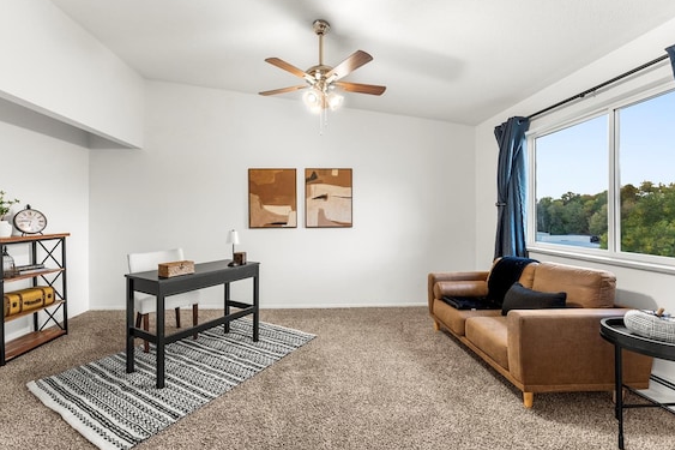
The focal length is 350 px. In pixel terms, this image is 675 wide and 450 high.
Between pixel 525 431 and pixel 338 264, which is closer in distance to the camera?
pixel 525 431

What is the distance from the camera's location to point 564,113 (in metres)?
3.26

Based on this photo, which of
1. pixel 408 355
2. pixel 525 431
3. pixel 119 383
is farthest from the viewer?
pixel 408 355

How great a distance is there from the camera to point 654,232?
258 centimetres

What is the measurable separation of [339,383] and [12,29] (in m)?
3.47

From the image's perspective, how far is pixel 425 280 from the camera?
4.80 metres

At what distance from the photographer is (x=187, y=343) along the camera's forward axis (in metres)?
3.22

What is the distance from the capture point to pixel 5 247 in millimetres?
2945

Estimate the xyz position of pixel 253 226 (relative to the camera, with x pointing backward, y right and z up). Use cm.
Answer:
(-455, -112, -1)

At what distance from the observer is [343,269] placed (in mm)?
4704

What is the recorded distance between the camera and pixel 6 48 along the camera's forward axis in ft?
7.58

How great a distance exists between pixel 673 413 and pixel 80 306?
222 inches

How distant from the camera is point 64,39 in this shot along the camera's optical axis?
2.86 m

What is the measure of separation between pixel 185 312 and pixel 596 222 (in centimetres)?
453

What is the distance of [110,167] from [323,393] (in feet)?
13.0

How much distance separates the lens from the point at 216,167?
4503 millimetres

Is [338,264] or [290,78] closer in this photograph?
[290,78]

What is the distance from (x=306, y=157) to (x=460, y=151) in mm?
2107

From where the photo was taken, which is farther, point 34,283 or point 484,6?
point 34,283

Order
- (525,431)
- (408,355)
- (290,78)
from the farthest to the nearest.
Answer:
(290,78) → (408,355) → (525,431)

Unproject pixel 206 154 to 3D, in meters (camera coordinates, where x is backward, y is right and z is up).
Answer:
(-4.49, -1.74, 0.94)

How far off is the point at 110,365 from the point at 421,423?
242 cm

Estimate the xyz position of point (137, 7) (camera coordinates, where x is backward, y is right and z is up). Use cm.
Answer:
(-271, -163, 176)
